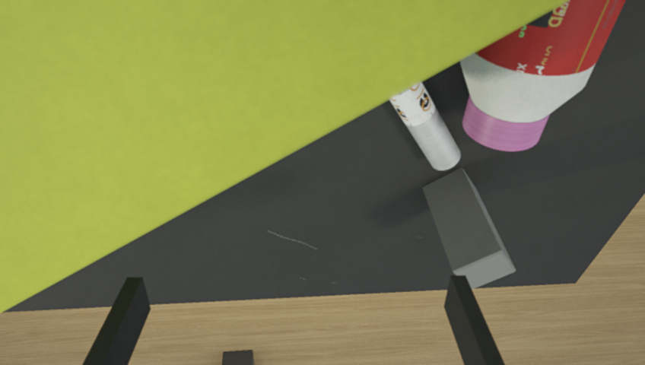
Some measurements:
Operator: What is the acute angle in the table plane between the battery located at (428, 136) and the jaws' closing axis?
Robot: Around 56 degrees.
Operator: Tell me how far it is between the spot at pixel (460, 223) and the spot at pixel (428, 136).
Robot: Around 45 mm.
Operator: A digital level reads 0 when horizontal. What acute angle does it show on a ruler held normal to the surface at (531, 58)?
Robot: Around 64 degrees.
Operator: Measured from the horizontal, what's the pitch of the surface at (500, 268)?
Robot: Around 0 degrees.
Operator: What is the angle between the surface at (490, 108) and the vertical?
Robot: Around 35 degrees.
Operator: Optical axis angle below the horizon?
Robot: Around 46 degrees.
